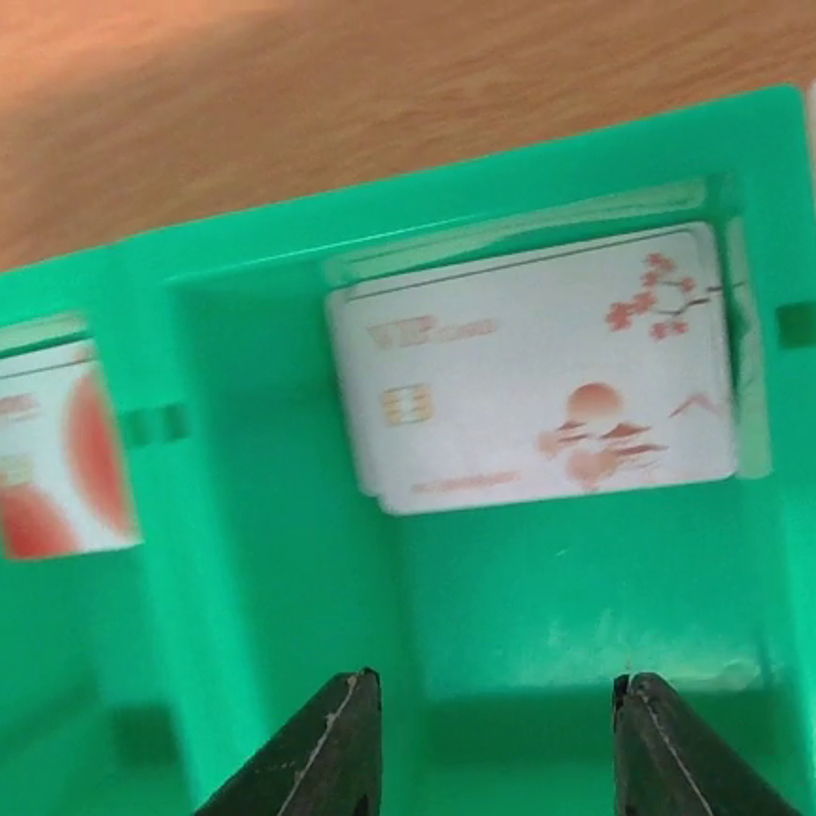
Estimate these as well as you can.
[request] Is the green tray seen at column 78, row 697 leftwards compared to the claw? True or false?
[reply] True.
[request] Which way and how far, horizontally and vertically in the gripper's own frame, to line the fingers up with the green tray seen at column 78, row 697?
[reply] It's 13.9 cm left and 11.0 cm down in the gripper's frame.
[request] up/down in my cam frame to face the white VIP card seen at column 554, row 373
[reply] That's a move up.
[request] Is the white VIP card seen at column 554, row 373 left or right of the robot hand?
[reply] My answer: right.
